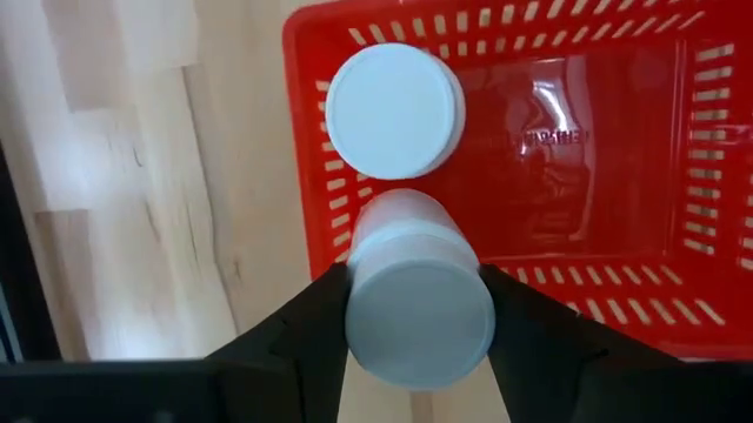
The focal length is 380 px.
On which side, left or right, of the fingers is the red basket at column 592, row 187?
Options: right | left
right
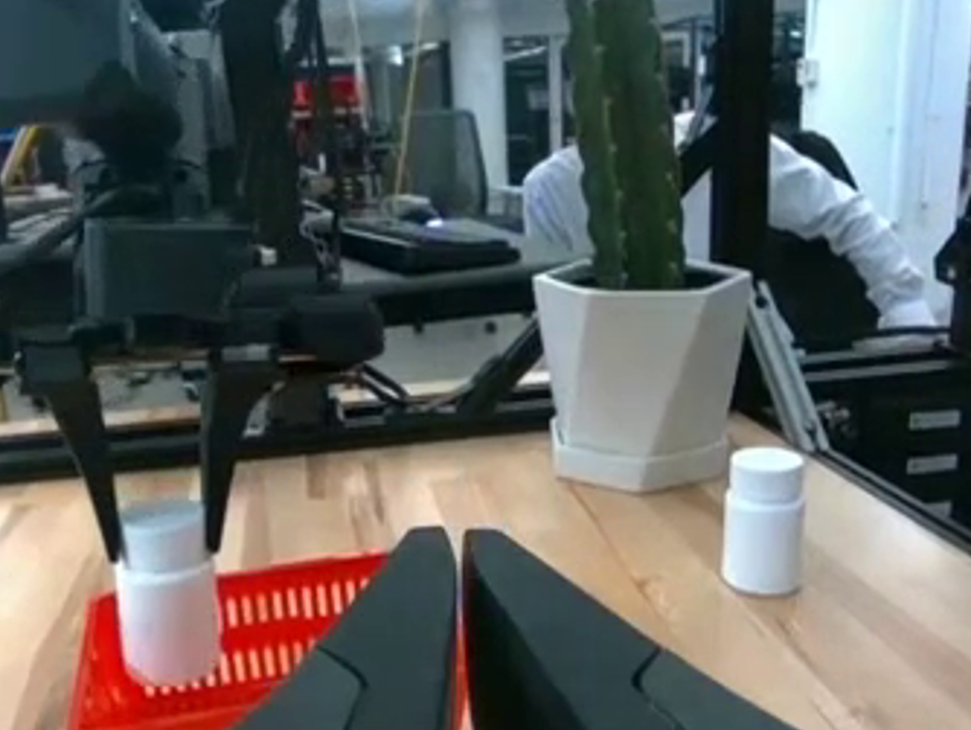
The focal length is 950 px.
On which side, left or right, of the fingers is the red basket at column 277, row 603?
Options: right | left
left
